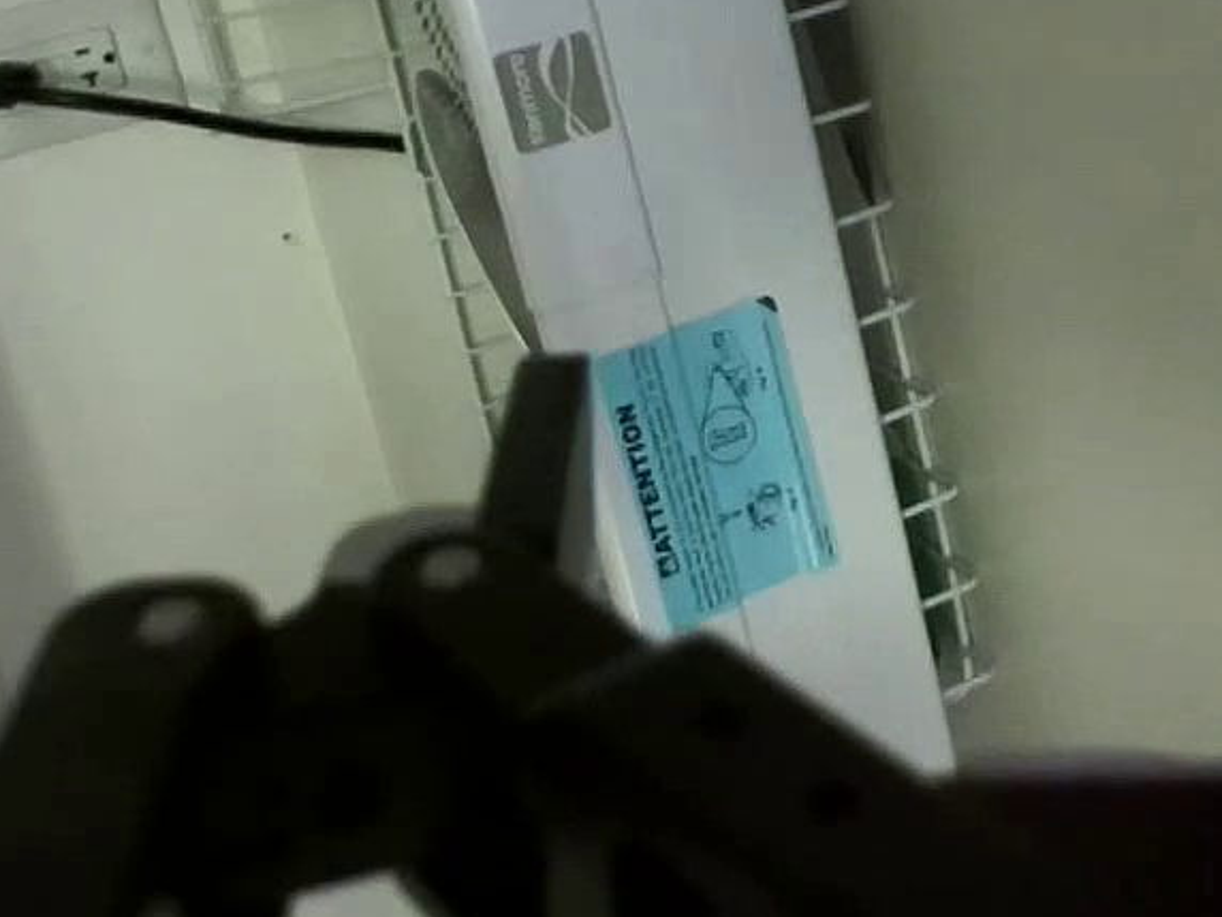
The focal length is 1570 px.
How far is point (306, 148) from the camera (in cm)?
88.9
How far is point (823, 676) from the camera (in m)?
0.529
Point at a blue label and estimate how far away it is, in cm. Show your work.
Pixel: (695, 392)
Opposite edges: (680, 324), (751, 595)
Apparent size = sqrt((751 - 680)^2 + (595 - 324)^2) = 280 px
Actual size ≈ 9.4 cm
Distance = focal length * actual size / apparent size = 1570 * 9.4 / 280 = 52.7 cm
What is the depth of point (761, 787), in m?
0.085
